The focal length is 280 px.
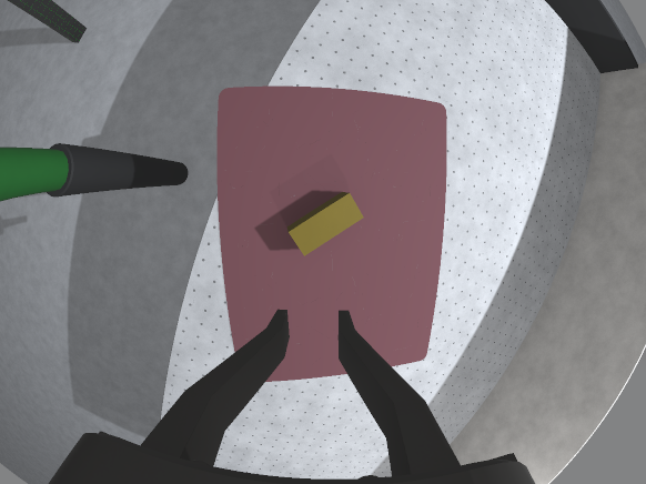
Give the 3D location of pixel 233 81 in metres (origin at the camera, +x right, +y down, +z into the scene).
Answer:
(-0.350, -0.622, 0.934)

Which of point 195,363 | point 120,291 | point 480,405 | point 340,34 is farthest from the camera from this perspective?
point 120,291

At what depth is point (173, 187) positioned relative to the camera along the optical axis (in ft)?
3.216

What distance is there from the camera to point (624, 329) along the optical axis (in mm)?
326

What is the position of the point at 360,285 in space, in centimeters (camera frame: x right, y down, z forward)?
(6.2, 7.3, 46.0)

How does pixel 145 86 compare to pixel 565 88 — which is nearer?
pixel 565 88

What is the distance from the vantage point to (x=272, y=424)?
0.497 metres

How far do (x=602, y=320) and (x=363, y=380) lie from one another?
0.689m

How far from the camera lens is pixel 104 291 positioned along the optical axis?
3.281ft

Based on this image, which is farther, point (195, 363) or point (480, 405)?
point (480, 405)

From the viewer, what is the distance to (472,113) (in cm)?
43.1

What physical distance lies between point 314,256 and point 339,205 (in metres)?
0.097

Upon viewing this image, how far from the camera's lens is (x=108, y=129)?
2.849ft

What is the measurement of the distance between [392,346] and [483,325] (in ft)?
0.754

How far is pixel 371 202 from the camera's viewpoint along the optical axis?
433 millimetres

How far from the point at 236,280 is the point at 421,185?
0.334 m

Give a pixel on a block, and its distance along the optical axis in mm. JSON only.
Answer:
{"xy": [324, 222], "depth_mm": 383}

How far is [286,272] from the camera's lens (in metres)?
0.433
